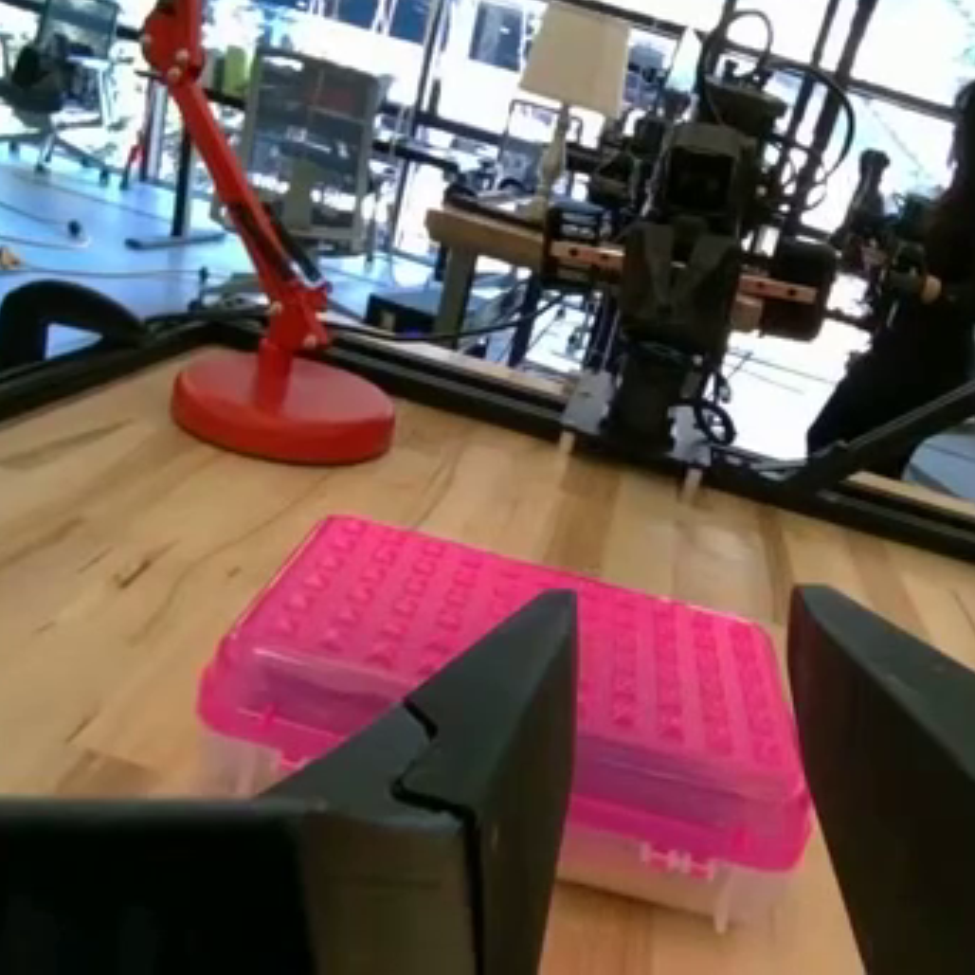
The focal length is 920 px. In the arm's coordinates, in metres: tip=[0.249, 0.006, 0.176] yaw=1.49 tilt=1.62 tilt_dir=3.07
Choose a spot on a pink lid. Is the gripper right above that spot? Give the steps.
Pink lid: at (388, 595)
Where the gripper would land: below the image
Offset right in the image ≈ -0.064 m
Offset up in the image ≈ 0.218 m
Image right, in the arm's axes = (cos(yaw), sin(yaw)) = (cos(1.49), sin(1.49)) = (0.081, 0.997)
Image up, in the arm's axes = (-sin(yaw), cos(yaw)) = (-0.997, 0.081)
Move = offset right × image right + offset up × image up = -0.064 × (0.081, 0.997) + 0.218 × (-0.997, 0.081) = (-0.223, -0.046) m
Target = tip + move = (0.249, 0.006) + (-0.223, -0.046) = (0.026, -0.040) m
Length of the move = √((-0.223)² + (-0.046)²) = 0.228 m
Lined up (within 0.02 m)? 0.228 ≥ 0.02, so no
